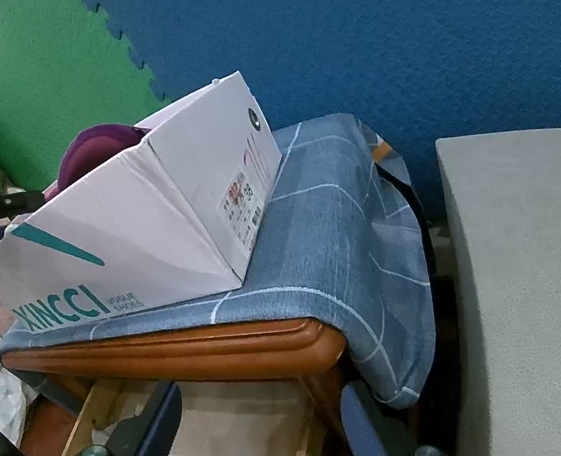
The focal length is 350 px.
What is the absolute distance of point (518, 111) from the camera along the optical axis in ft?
1.35

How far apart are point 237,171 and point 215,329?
12.5 cm

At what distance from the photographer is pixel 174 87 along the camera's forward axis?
1.826 feet

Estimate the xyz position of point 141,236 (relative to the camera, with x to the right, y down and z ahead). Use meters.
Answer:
(-0.086, 0.003, 0.204)

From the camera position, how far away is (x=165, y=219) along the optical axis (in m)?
0.20

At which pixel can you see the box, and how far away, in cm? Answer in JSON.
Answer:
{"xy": [131, 244], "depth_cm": 20.8}

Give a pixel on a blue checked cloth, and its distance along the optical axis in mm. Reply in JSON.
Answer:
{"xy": [337, 220], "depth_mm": 255}

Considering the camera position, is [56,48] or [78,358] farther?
[56,48]

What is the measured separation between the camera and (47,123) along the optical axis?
2.156 ft

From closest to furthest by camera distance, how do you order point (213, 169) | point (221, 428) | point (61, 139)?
point (213, 169) → point (221, 428) → point (61, 139)

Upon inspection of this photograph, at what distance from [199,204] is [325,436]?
0.817 feet

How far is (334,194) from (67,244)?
211mm

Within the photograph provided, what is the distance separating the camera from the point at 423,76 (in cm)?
44.0

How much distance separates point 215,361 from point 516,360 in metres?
0.17

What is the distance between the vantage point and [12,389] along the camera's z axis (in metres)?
0.86

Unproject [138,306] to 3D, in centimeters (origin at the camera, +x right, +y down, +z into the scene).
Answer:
(-11.0, 5.8, 24.5)

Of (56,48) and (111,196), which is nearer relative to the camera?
(111,196)

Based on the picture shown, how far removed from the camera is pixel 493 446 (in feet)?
0.35

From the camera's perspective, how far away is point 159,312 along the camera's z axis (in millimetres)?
228
